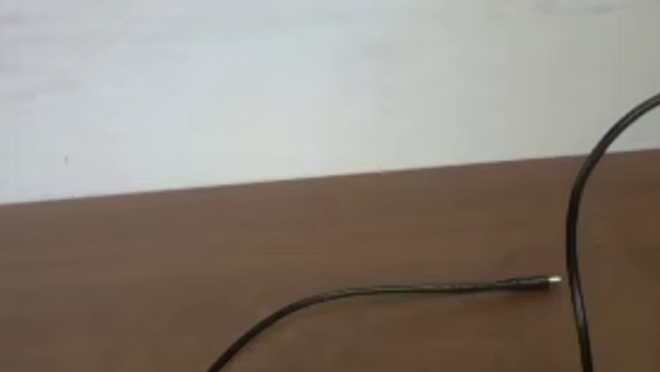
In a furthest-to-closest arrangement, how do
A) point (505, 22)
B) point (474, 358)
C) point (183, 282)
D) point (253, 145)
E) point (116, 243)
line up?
1. point (253, 145)
2. point (116, 243)
3. point (505, 22)
4. point (183, 282)
5. point (474, 358)

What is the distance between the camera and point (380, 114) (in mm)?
615

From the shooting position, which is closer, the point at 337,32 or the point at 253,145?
the point at 337,32

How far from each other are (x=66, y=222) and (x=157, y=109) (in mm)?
113

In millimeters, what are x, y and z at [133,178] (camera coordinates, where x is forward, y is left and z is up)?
(679, 154, 4)

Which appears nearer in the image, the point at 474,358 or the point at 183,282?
the point at 474,358

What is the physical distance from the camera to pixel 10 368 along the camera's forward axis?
0.477m

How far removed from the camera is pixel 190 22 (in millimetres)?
613

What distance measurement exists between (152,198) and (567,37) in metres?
0.354

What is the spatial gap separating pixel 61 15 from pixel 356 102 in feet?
0.725

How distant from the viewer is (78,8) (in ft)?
2.052

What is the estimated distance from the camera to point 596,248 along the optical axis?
0.472 m

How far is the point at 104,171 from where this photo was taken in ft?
2.235

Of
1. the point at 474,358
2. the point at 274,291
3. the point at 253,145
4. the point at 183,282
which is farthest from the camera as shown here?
the point at 253,145

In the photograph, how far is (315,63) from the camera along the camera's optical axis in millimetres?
608

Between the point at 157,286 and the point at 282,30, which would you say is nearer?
the point at 157,286

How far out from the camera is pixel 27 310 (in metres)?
0.536

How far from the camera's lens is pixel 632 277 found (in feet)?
1.419

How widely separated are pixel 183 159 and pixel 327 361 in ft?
0.956

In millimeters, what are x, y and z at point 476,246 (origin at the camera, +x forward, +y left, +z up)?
(500, -96, -39)

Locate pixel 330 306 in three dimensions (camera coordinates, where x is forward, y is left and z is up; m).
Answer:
(0.471, -0.001, -0.072)

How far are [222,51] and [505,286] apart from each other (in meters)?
0.293

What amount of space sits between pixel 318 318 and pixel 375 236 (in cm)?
9.7
